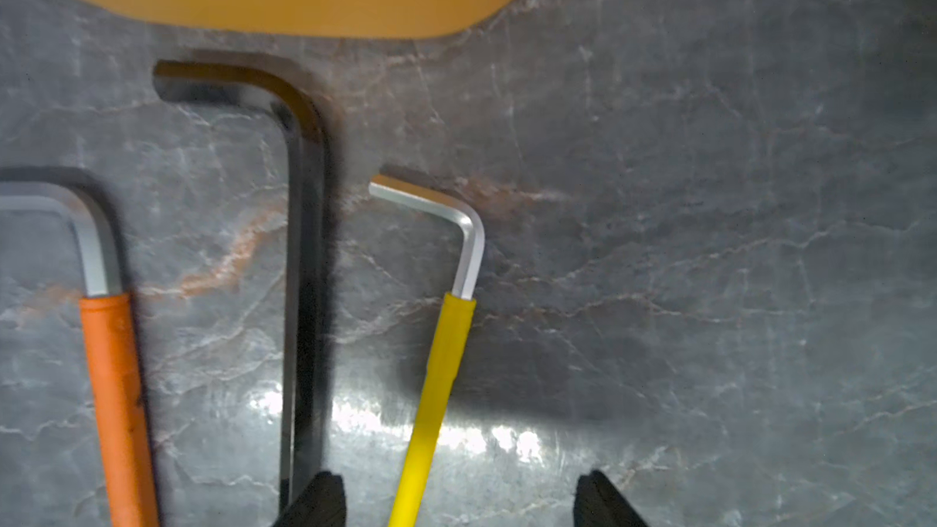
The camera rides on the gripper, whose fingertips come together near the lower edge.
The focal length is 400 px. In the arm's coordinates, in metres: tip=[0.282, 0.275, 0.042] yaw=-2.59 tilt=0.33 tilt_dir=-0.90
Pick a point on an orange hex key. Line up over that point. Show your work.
Orange hex key: pixel (107, 305)
Spot straight below the gripper: (458, 429)
Gap right in the image ≈ -0.104 m
Gap up in the image ≈ 0.038 m
Image right, in the arm's axes = (cos(yaw), sin(yaw)) = (cos(-2.59), sin(-2.59)) = (-0.852, -0.524)
Image up, in the arm's axes = (-sin(yaw), cos(yaw)) = (0.524, -0.852)
Move = gap right × image right + gap up × image up = -0.104 × (-0.852, -0.524) + 0.038 × (0.524, -0.852) = (0.109, 0.022) m
Target = tip + move = (0.282, 0.275) + (0.109, 0.022) = (0.391, 0.297) m
Distance to move = √(0.109² + 0.022²) = 0.111 m
Lined up before the move (within 0.02 m)? 0.111 ≥ 0.02, so no
